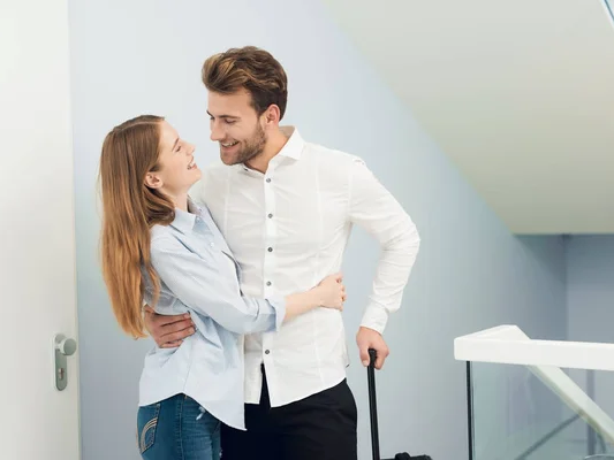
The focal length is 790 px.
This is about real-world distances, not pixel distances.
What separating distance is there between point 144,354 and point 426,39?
5.21ft

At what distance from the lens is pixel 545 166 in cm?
374

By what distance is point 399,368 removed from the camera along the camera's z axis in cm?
329

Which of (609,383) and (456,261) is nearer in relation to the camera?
(609,383)

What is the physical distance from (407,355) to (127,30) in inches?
74.5

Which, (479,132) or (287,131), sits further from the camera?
(479,132)

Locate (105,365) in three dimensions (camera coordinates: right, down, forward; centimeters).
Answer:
(-51, 34, 198)

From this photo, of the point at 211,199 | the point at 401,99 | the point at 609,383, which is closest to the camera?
the point at 609,383

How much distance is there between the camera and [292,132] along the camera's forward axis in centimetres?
186

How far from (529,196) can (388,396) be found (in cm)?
146

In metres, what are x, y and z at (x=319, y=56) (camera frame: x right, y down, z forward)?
(0.05, -0.62, 2.83)

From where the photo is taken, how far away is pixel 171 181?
5.34 ft

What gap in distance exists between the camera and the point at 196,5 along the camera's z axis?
7.54 ft

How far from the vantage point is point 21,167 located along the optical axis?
172 cm

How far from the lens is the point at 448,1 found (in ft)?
8.97

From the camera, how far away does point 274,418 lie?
5.67 ft

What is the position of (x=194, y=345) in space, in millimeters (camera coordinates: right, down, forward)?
(-231, 236, 1604)

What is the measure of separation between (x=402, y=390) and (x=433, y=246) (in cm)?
66

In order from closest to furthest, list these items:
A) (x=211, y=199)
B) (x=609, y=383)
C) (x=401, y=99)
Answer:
(x=609, y=383)
(x=211, y=199)
(x=401, y=99)

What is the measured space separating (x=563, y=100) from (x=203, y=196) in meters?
1.90

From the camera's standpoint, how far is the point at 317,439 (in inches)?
67.7

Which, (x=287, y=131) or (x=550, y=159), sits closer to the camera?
(x=287, y=131)

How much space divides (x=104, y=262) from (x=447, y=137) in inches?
90.4
